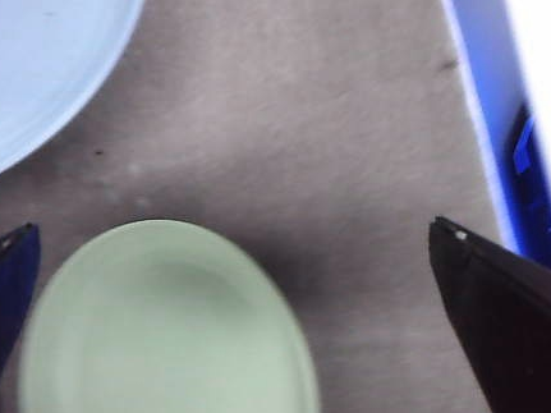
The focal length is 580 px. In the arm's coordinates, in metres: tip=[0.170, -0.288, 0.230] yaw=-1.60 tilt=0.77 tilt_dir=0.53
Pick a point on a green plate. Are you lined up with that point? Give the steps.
Green plate: at (159, 329)
Where the gripper would land if it went straight down: (420, 266)
Error right in the image ≈ -0.164 m
Error up in the image ≈ -0.036 m
Image right, in the arm's axes = (cos(yaw), sin(yaw)) = (cos(-1.60), sin(-1.60)) = (-0.029, -1.000)
Image up, in the arm's axes = (-sin(yaw), cos(yaw)) = (1.000, -0.029)
Move = error right × image right + error up × image up = -0.164 × (-0.029, -1.000) + (-0.036) × (1.000, -0.029) = (-0.031, 0.165) m
Goal = tip + move = (0.170, -0.288) + (-0.031, 0.165) = (0.139, -0.123) m
Length of the move = √((-0.031)² + 0.165²) = 0.168 m
Lined up (within 0.02 m)? 0.168 ≥ 0.02, so no
